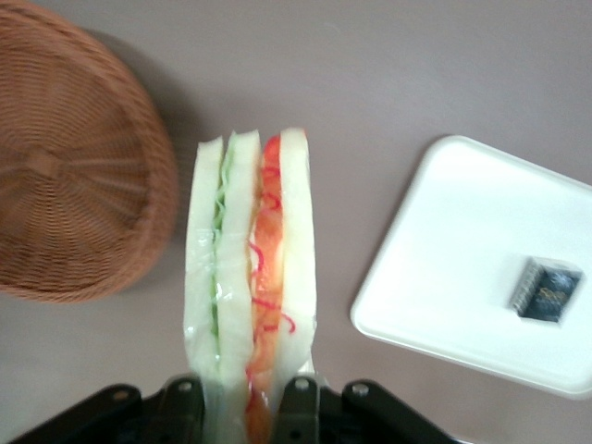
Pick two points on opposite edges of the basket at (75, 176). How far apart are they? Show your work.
Physical size ≈ 26.0 cm
Edges: (89, 35), (89, 298)
Size in pixels = 298 − 35 = 263 px
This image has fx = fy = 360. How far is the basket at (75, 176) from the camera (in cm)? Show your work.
Distance from the camera = focal length × physical size / size in pixels = 360 × 26.0 / 263 = 35.6 cm
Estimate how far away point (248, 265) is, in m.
0.127
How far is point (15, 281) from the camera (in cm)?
39.4
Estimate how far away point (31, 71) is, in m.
0.344
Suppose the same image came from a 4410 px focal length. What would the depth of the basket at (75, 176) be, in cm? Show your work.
Distance from the camera = focal length × physical size / size in pixels = 4410 × 26.0 / 263 = 436.0 cm
